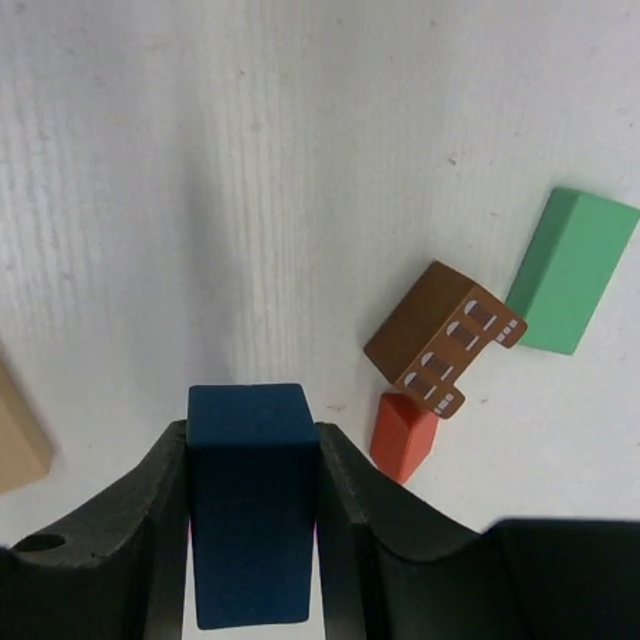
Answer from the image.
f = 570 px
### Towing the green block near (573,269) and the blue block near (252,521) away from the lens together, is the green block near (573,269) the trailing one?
No.

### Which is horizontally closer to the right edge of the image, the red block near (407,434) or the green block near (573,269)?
The green block.

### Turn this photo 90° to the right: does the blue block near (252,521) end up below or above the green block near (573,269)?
Above.

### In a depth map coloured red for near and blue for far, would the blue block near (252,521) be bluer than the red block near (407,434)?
No.

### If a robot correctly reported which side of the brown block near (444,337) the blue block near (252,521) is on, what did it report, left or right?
Left.

